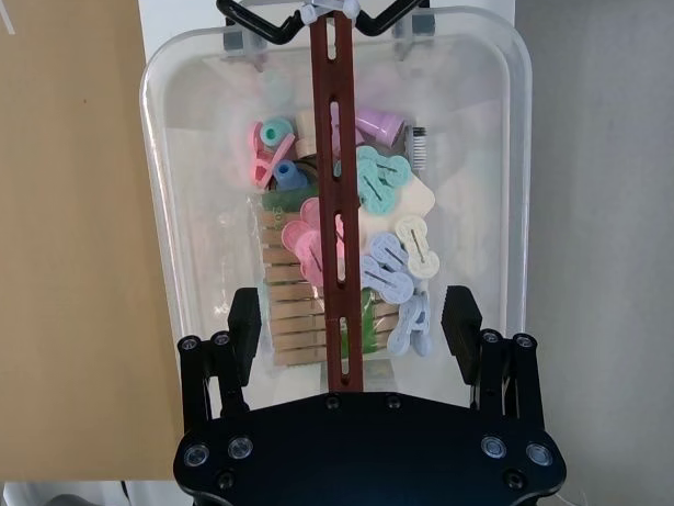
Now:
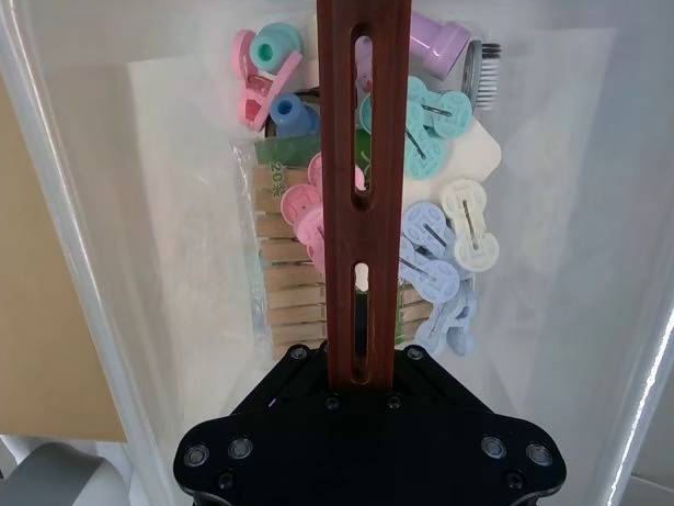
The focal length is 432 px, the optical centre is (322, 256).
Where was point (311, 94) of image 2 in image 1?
[302, 162]
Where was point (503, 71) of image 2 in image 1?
[429, 144]
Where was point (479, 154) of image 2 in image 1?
[419, 197]
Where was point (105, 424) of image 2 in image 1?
[121, 458]
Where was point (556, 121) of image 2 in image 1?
[469, 174]
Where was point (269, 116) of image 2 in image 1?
[272, 176]
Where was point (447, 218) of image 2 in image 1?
[401, 243]
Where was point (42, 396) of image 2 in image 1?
[66, 432]
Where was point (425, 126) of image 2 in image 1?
[380, 178]
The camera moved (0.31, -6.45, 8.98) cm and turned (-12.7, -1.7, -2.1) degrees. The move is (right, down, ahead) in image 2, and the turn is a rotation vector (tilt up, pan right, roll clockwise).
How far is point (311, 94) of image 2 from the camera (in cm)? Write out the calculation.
Same point in image 1: (302, 162)
Lens distortion: small
With the camera's turn undone = (302, 162) rotated by (12.7, 1.7, 2.1) degrees = (319, 54)
Shift in y = 54 - 94 = -40 px
Pixels from centre = 54 - 256 = -202 px
Depth = (focal length * move down - pixels from centre * move ahead) / shift = (432 * (-6.45) - (-202) * 8.98) / (-40) = (-2786.4 - (-1813.96)) / (-40) = -972.44 / (-40) = 24.3 cm
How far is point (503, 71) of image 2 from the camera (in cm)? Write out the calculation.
Same point in image 1: (429, 144)
Lens distortion: small
With the camera's turn undone = (429, 144) rotated by (12.7, 1.7, 2.1) degrees = (459, 37)
Shift in x = 459 - 503 = -44 px
Pixels from centre = 459 - 322 = 137 px
Depth = (focal length * move right - pixels from centre * move ahead) / shift = (432 * 0.31 - 137 * 8.98) / (-44) = (133.92 - 1230.26) / (-44) = -1096.34 / (-44) = 24.9 cm
